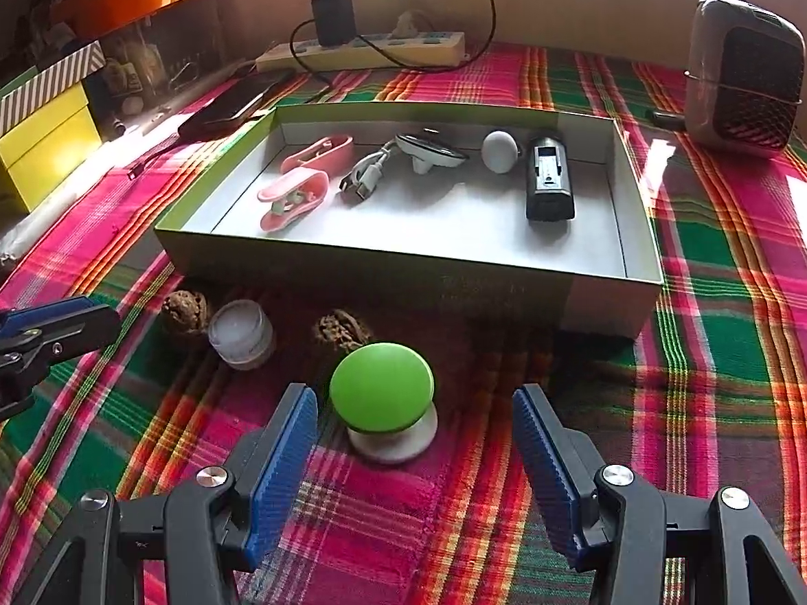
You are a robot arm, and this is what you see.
Quick one: the green lid wider than 5 centimetres? Return JSON.
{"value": false}

Is the green lid supposed to come closer to the camera or go farther from the camera to get to the white ball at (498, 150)? Return JSON.
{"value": "farther"}

In the image, to move the green lid to the white ball, is the direction down or up? Return JSON.
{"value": "up"}

